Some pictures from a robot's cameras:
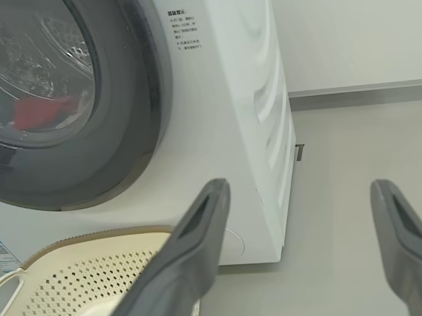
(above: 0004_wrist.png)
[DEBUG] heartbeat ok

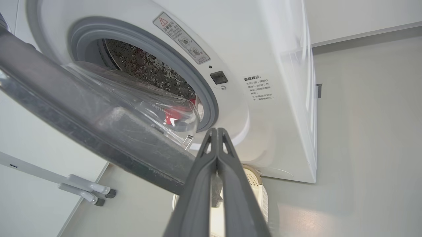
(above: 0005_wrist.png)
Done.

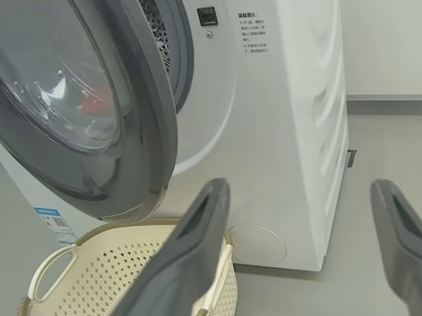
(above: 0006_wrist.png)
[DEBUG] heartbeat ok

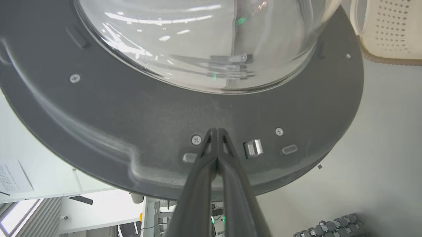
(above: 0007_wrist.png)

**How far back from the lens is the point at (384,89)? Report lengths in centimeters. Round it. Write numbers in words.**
Thirty-nine centimetres.

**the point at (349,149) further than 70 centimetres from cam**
No.

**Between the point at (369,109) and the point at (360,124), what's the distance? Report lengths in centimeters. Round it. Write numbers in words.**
Four centimetres.

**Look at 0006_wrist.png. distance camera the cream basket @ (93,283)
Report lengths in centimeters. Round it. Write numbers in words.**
Sixty-seven centimetres.

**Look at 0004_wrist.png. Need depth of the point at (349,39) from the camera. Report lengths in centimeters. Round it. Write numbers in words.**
Ninety-seven centimetres.

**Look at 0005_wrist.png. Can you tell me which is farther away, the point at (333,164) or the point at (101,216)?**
The point at (101,216).

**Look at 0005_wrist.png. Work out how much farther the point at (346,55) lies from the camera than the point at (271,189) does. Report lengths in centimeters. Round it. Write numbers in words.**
Twenty-two centimetres.

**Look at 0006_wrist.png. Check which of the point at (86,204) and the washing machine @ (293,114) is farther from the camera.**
The point at (86,204).

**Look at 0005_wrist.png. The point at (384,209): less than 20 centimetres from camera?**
No.

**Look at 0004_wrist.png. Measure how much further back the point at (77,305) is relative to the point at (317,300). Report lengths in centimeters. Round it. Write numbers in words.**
Thirteen centimetres.

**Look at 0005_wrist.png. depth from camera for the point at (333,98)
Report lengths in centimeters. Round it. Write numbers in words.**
Sixty-five centimetres.

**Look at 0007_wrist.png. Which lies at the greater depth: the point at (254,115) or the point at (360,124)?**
The point at (360,124).

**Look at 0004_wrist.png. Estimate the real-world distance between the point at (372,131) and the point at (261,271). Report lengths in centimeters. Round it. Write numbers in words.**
Fifty-six centimetres.

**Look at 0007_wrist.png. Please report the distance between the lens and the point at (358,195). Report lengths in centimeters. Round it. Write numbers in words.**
Forty-five centimetres.

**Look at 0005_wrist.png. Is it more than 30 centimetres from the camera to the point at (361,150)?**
Yes.

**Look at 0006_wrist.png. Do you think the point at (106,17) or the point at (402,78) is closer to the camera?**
The point at (106,17).

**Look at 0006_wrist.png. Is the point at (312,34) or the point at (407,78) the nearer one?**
The point at (312,34).

